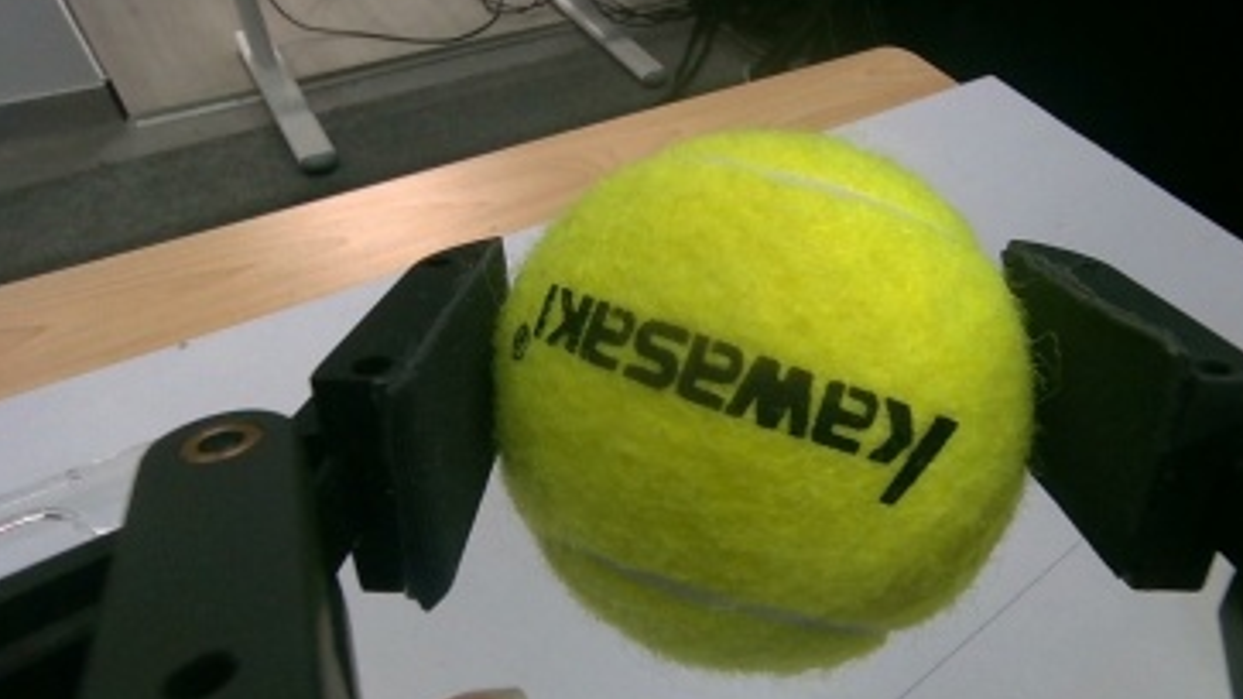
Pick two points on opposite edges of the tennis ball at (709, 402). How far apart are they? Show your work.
Physical size ≈ 6.6 cm
Endpoints: (498, 402), (1028, 402)
Apparent size = 1028 - 498 = 530 px
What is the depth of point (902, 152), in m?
0.525
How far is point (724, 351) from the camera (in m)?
0.080
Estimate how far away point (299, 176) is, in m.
1.426
